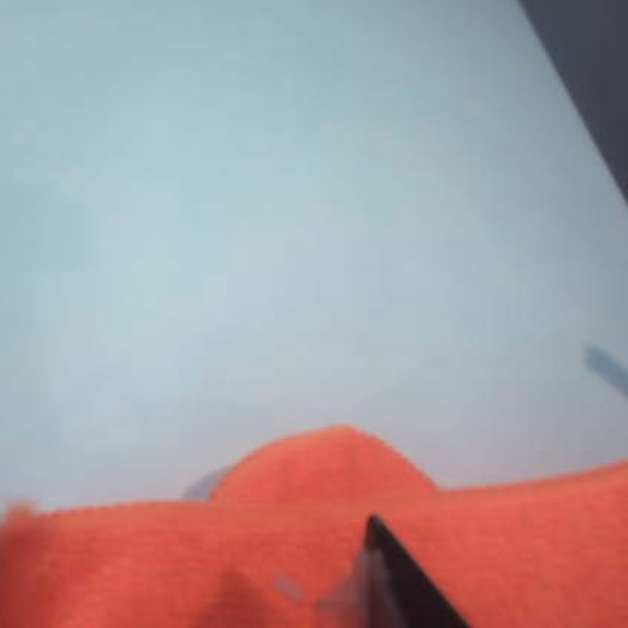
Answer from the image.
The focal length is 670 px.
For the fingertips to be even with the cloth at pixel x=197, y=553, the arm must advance three centimetres.
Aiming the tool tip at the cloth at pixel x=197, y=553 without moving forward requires zero centimetres right and four centimetres down.
